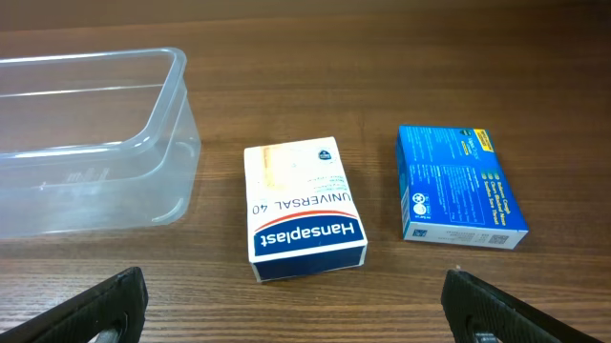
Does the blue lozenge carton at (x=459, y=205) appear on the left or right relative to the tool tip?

right

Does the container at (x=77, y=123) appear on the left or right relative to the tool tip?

left

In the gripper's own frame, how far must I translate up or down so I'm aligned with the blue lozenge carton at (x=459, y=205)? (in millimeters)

down by 48 millimeters

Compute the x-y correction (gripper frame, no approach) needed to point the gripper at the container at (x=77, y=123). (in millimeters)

left by 271 millimeters; down by 30 millimeters

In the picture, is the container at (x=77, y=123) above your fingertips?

yes

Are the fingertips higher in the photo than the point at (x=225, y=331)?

yes

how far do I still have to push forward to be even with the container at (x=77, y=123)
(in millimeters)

approximately 283 millimeters

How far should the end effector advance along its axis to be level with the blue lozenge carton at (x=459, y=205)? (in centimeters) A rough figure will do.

approximately 13 centimeters

